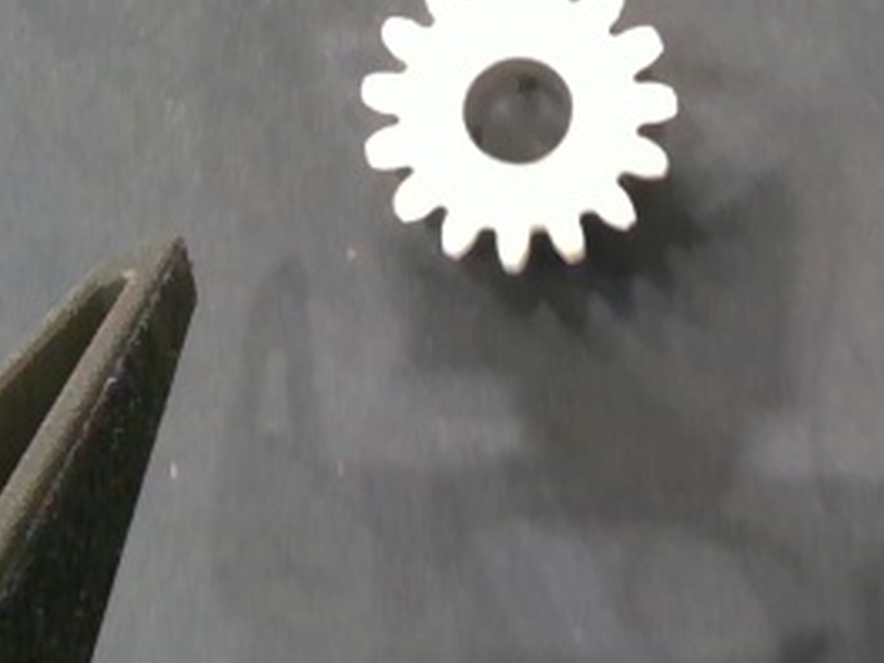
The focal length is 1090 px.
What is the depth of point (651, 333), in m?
0.175
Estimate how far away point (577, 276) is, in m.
0.174
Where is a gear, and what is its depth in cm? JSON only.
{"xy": [524, 25], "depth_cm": 14.6}
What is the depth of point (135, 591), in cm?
17.9
